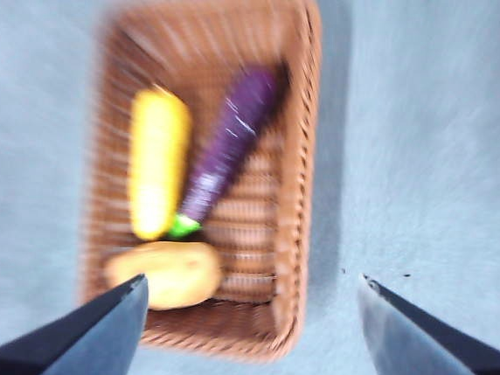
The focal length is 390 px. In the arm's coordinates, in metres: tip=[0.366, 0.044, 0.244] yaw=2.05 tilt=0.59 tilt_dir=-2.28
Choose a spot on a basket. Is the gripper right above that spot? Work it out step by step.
Basket: pixel (301, 157)
Spot straight below the gripper: (319, 279)
Gap right in the picture ≈ -0.007 m
Gap up in the picture ≈ 0.094 m
Picture right, in the arm's axes = (cos(yaw), sin(yaw)) = (cos(2.05), sin(2.05)) = (-0.461, 0.887)
Picture up, in the arm's axes = (-sin(yaw), cos(yaw)) = (-0.887, -0.461)
Move = gap right × picture right + gap up × picture up = -0.007 × (-0.461, 0.887) + 0.094 × (-0.887, -0.461) = (-0.080, -0.050) m
Goal = tip + move = (0.366, 0.044) + (-0.080, -0.050) = (0.286, -0.006) m
Length of the move = √((-0.080)² + (-0.050)²) = 0.094 m
Lined up (within 0.02 m)? 0.094 ≥ 0.02, so no
